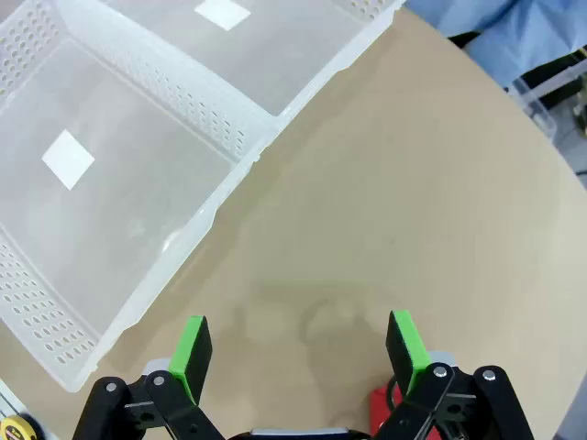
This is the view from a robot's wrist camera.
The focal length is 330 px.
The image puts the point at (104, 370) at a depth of 22.7 centimetres.
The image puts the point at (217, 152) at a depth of 26.4 centimetres.
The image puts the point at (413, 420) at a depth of 7.5 centimetres.
